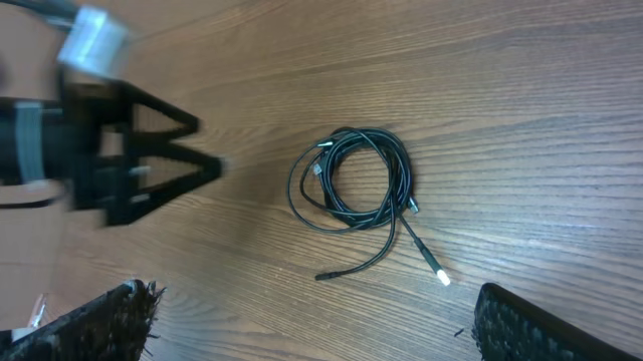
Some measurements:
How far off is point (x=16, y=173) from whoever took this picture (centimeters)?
roughly 21.3 centimeters
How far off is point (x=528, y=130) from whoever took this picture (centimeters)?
roughly 31.8 centimeters
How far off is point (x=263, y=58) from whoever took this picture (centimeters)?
roughly 55.8 centimeters
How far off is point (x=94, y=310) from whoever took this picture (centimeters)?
roughly 7.1 centimeters
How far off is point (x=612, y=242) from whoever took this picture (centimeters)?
roughly 26.7 centimeters
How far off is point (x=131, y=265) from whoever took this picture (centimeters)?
roughly 63.3 centimeters
